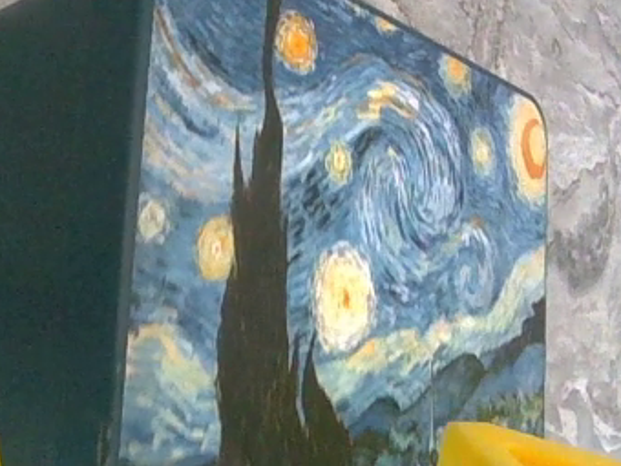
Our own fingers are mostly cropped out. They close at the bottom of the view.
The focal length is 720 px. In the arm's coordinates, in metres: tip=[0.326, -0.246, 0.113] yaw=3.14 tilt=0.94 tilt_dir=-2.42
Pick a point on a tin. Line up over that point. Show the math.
Tin: at (346, 265)
Where the gripper would land: (86, 429)
Offset right in the image ≈ 0.063 m
Offset up in the image ≈ 0.026 m
Image right, in the arm's axes = (cos(yaw), sin(yaw)) = (cos(3.14), sin(3.14)) = (-1.000, 0.002)
Image up, in the arm's axes = (-sin(yaw), cos(yaw)) = (-0.002, -1.000)
Move = offset right · image right + offset up · image up = 0.063 · (-1.000, 0.002) + 0.026 · (-0.002, -1.000) = (-0.063, -0.026) m
New position = tip + move = (0.326, -0.246) + (-0.063, -0.026) = (0.263, -0.272) m
Length of the move = √((-0.063)² + (-0.026)²) = 0.068 m
Already lined up (within 0.02 m)? 0.068 ≥ 0.02, so no
